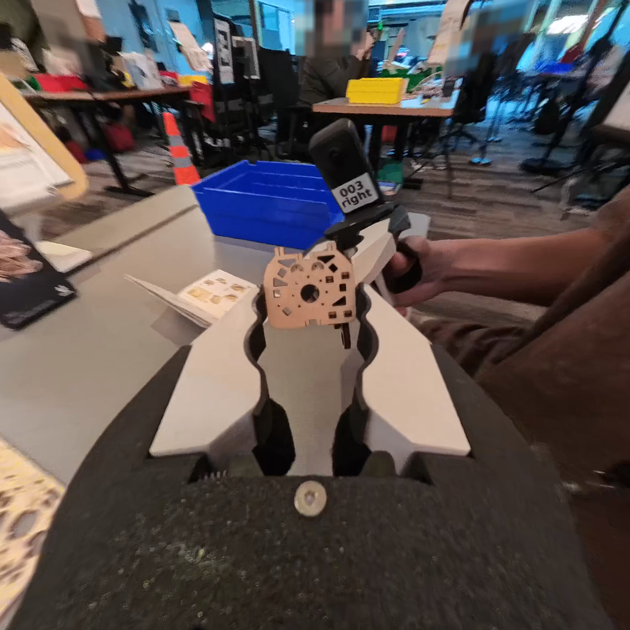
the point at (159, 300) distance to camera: 0.42 meters
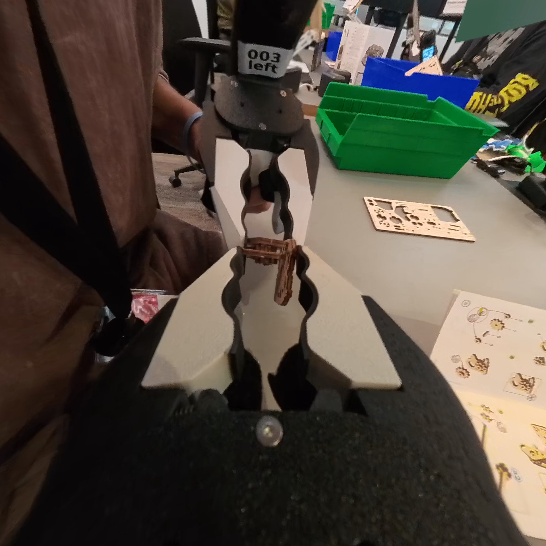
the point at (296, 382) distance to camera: 0.20 meters
